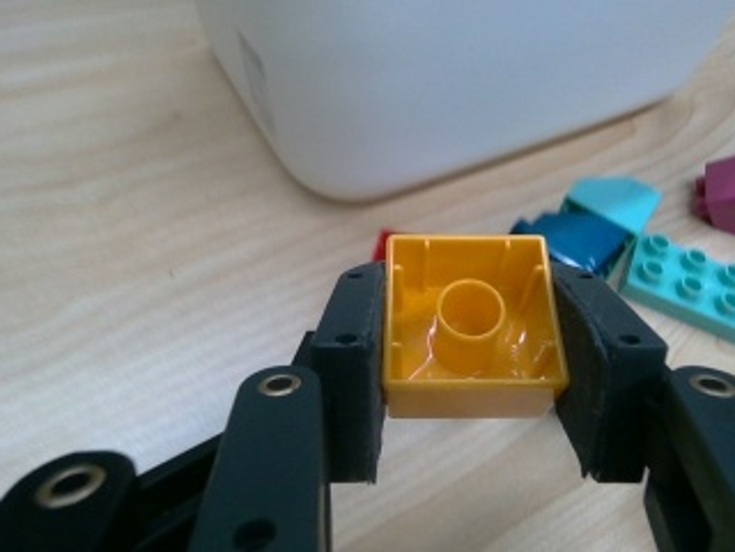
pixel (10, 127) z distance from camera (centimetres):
24.6
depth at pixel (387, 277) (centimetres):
10.0
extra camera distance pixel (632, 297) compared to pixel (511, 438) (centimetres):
3.2
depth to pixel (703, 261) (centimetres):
19.4
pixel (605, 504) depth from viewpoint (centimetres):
15.1
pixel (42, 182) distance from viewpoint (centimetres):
22.6
